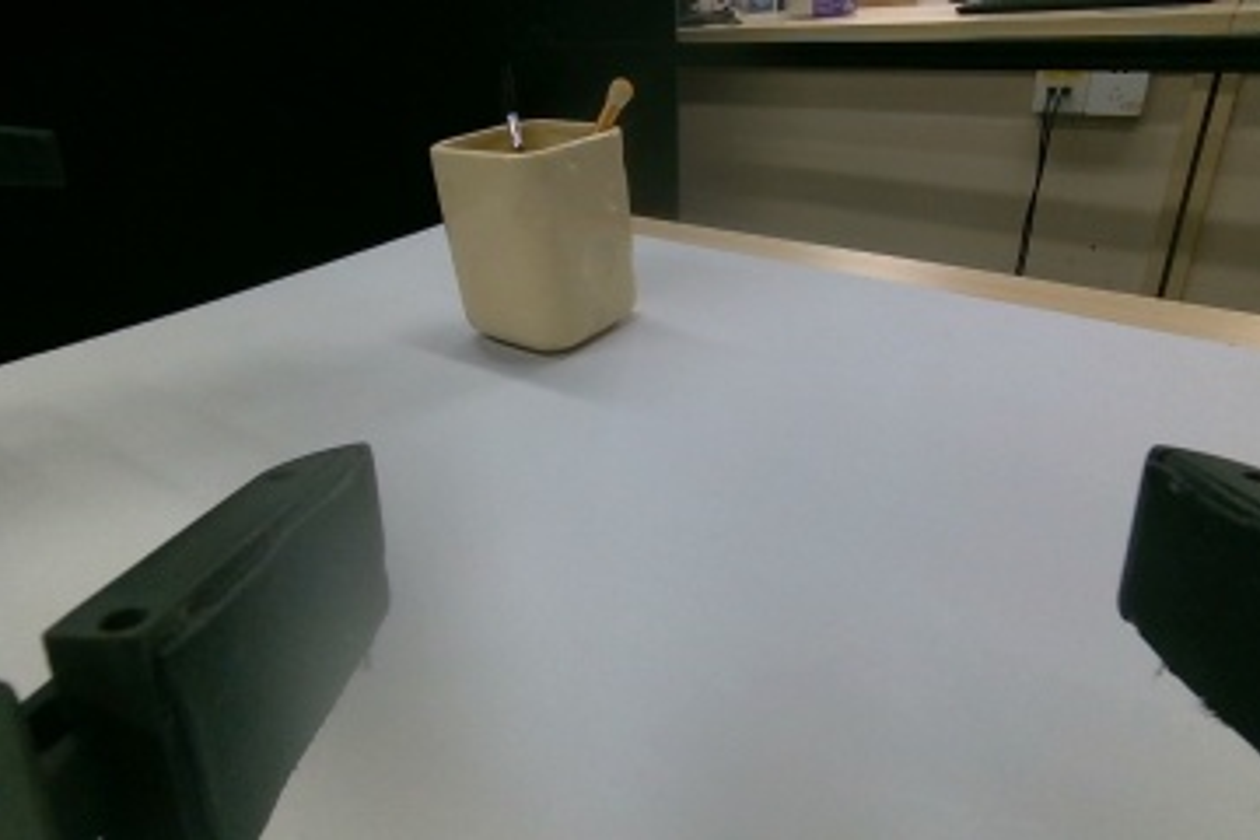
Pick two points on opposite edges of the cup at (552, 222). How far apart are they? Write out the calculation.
Physical size: about 10.1 cm
Edges: (448, 246), (629, 206)
Apparent size = sqrt((629 - 448)^2 + (246 - 206)^2) = 185 px
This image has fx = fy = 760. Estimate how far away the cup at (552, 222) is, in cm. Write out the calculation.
Distance = focal length * physical size / apparent size = 760 * 10.1 / 185 = 41.5 cm
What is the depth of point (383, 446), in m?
0.354
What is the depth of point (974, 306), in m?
0.444
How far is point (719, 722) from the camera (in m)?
0.212
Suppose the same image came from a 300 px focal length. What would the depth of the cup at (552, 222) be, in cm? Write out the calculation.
Distance = focal length * physical size / apparent size = 300 * 10.1 / 185 = 16.4 cm
